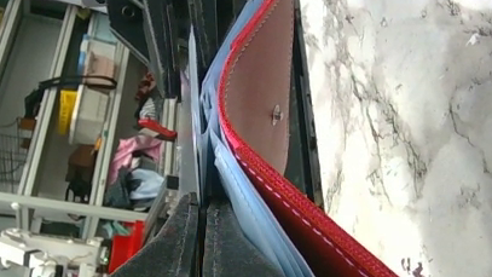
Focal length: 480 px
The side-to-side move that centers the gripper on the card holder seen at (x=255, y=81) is 1.5 cm right.
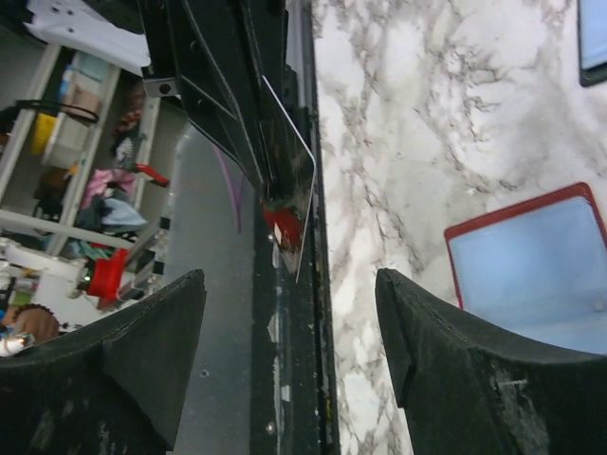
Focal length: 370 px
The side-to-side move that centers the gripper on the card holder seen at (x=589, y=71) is 20.4 cm right.
